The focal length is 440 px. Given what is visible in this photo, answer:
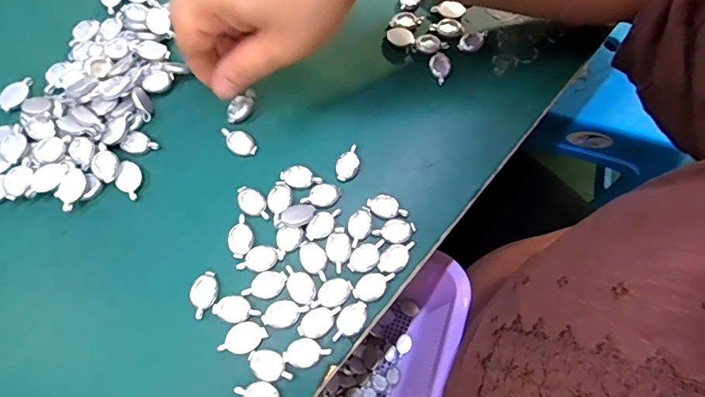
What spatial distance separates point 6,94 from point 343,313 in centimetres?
23.3

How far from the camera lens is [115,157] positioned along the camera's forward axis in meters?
0.247

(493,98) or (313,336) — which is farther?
(493,98)

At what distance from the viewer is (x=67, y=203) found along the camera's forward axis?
0.774 ft

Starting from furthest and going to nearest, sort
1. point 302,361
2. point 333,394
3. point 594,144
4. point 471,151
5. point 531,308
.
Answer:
point 594,144 > point 333,394 > point 471,151 > point 531,308 > point 302,361

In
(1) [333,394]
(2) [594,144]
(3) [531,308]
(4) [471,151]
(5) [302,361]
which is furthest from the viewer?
(2) [594,144]

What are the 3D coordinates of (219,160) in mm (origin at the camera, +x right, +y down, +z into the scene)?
(-78, -22, 257)

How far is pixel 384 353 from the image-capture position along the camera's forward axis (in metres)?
0.416

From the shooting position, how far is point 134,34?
271 millimetres

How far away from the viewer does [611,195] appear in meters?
0.815

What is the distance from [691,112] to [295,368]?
26.0 cm

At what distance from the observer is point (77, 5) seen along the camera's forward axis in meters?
0.285

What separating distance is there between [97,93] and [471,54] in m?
0.232

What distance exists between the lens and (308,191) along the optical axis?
253 mm

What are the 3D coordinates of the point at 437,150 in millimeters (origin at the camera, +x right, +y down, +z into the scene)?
(52, -29, 273)

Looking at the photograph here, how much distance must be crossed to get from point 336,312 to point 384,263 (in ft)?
0.121

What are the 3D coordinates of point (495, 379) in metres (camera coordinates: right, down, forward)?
(0.078, 0.098, 0.245)

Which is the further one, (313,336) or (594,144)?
(594,144)

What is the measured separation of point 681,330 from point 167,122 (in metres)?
0.274

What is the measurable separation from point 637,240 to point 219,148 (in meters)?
0.223

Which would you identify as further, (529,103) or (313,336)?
(529,103)

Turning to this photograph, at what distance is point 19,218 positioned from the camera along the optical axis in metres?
0.237

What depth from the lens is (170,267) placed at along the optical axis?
23.6cm
